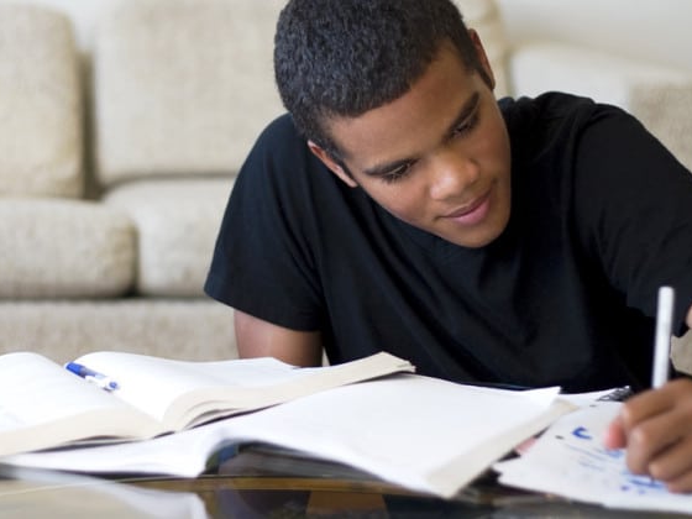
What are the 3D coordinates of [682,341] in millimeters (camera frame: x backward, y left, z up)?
(-2095, -554, -135)

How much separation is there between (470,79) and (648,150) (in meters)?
0.17

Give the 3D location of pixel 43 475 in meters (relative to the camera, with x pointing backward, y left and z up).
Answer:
(-0.79, 0.19, -0.14)

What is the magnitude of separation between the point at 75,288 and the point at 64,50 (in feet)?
2.39

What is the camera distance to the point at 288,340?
1.25m

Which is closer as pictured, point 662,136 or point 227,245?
point 227,245

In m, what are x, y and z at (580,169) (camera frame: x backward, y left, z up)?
(-1.10, -0.20, 0.08)

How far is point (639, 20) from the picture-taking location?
9.45ft

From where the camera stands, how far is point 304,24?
105cm

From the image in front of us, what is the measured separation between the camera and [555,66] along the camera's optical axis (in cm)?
239

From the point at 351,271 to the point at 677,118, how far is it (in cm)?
102

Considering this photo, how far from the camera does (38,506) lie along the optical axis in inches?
30.0

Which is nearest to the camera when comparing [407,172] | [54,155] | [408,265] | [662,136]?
[407,172]

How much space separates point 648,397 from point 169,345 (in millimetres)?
1410

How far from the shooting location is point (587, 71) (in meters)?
2.22

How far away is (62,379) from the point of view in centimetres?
90

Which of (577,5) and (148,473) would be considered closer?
(148,473)

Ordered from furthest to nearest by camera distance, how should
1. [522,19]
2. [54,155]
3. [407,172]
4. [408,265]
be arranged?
1. [522,19]
2. [54,155]
3. [408,265]
4. [407,172]

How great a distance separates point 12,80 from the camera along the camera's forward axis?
245 centimetres

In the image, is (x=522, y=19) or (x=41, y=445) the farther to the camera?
(x=522, y=19)

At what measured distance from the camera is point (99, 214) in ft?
6.68

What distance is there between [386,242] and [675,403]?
53cm

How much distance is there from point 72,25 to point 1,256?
0.87 m
